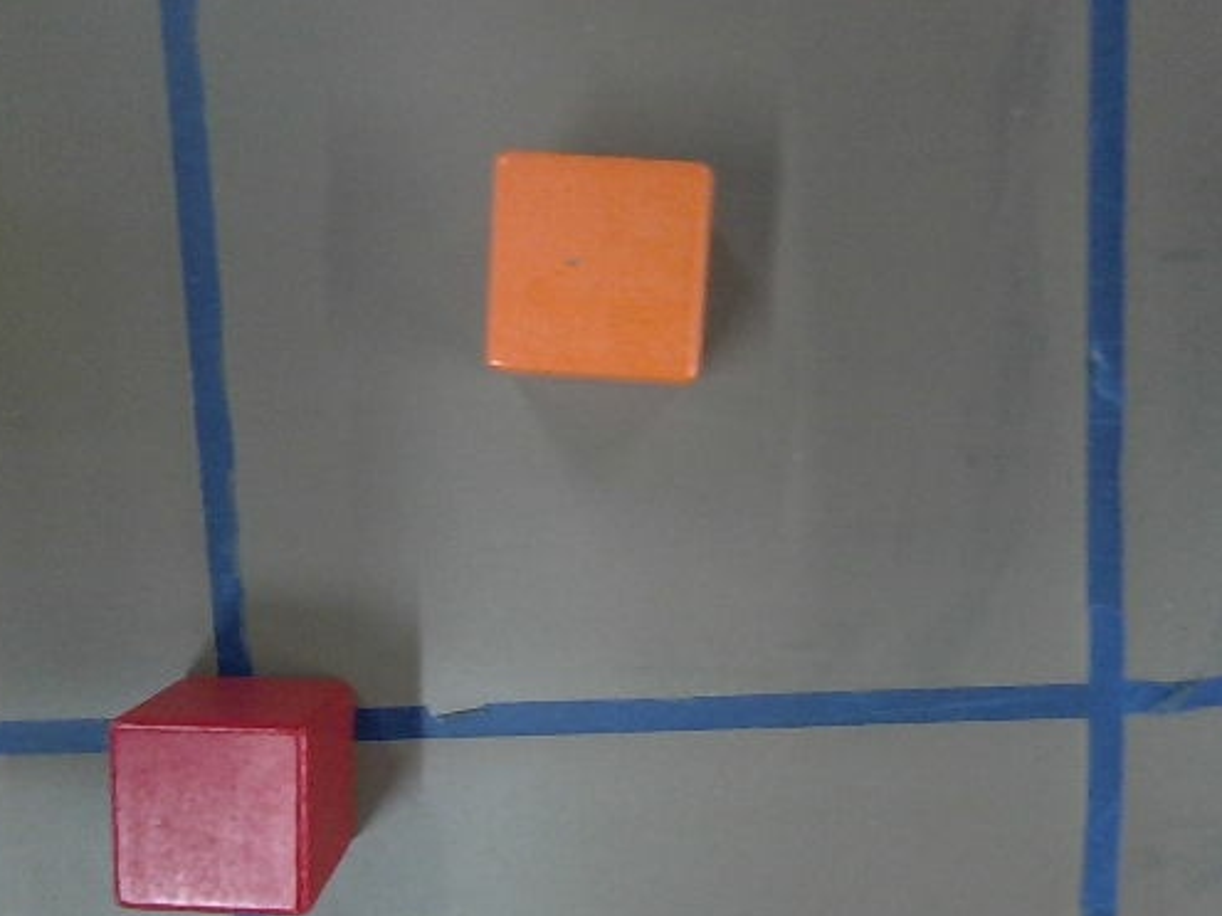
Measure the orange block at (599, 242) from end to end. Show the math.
Physical size ≈ 4.9 cm
Opposite edges: (591, 379), (605, 157)
Size in the image = √((605 − 591)² + (379 − 157)²) = 222 px
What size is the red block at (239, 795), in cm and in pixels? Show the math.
Physical size ≈ 6.5 cm
Opposite edges: (112, 795), (356, 795)
Size in the image = 356 − 112 = 244 px
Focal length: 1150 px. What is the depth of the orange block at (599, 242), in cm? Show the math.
Depth = focal length × physical size ÷ size in the image = 1150 × 4.9 ÷ 222 = 25.4 cm
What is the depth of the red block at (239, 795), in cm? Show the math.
Depth = focal length × physical size ÷ size in the image = 1150 × 6.5 ÷ 244 = 30.6 cm
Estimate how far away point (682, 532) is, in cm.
31.7
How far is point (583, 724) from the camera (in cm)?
32.6
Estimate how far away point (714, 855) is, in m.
0.331
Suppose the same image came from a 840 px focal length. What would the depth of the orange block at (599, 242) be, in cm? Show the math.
Depth = focal length × physical size ÷ size in the image = 840 × 4.9 ÷ 222 = 18.5 cm
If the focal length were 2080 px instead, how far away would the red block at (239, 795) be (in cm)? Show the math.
Depth = focal length × physical size ÷ size in the image = 2080 × 6.5 ÷ 244 = 55.4 cm
